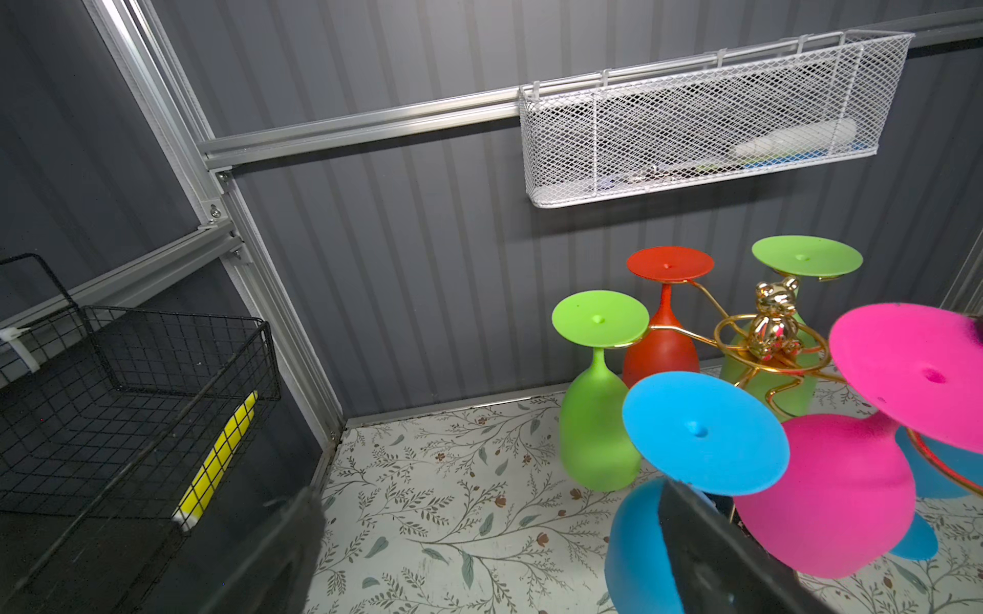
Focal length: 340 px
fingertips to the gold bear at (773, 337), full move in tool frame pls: 0.195 m right, 0.035 m down, 0.138 m forward
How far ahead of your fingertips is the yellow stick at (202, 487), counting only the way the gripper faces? Around 0.104 m
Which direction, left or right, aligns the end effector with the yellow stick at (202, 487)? Left
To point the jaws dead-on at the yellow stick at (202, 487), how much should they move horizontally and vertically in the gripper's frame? 0.201 m left, 0.125 m down
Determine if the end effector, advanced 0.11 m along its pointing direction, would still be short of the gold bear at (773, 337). Yes
